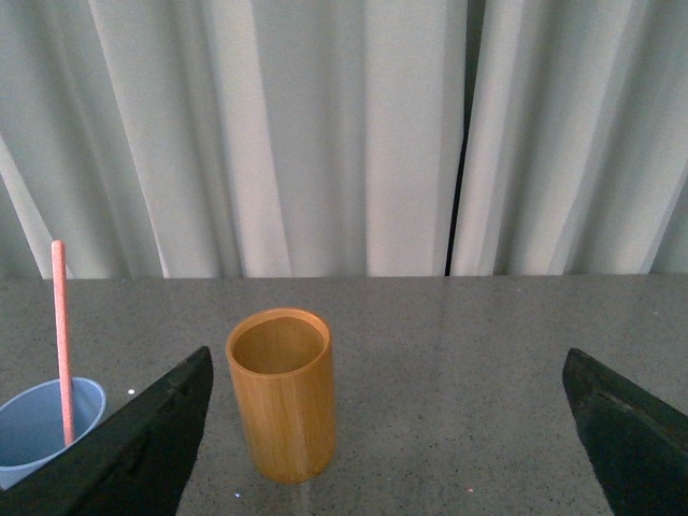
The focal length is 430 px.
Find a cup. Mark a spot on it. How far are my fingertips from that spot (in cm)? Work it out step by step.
Where the fingertips would meet: at (378, 359), depth ~ 10.0 cm
Cup: at (281, 346), depth ~ 37.4 cm
Forward = object depth - fingertip depth = 37.4 - 10.0 = 27.4 cm
Right of the fingertips ~ -6.4 cm
Down from the fingertips ~ 5.0 cm
Distance = sqrt(forward**2 + right**2 + down**2) = sqrt(27.4**2 + (-6.4)**2 + 5.0**2) = 28.6 cm
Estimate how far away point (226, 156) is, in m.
0.586
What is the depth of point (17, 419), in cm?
31.9
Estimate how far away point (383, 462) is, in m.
0.382
